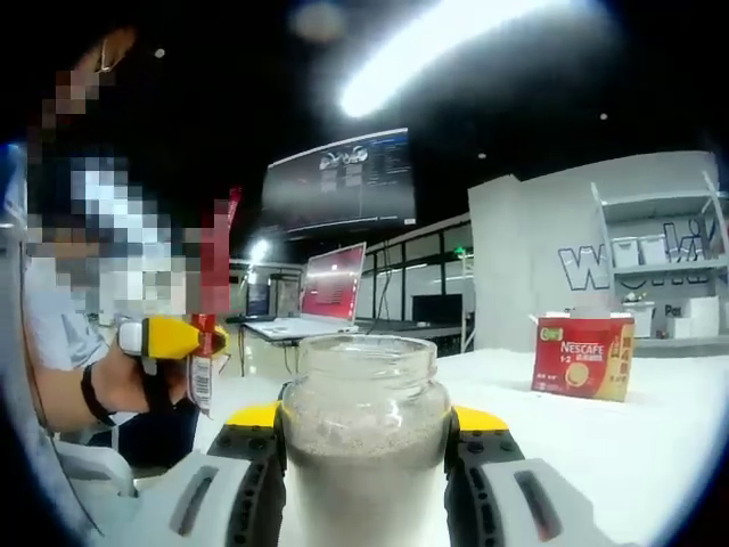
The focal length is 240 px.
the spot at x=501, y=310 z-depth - 237.0 cm.
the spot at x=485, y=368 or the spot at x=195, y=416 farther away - The spot at x=485, y=368.
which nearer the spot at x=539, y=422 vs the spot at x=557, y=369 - The spot at x=539, y=422.
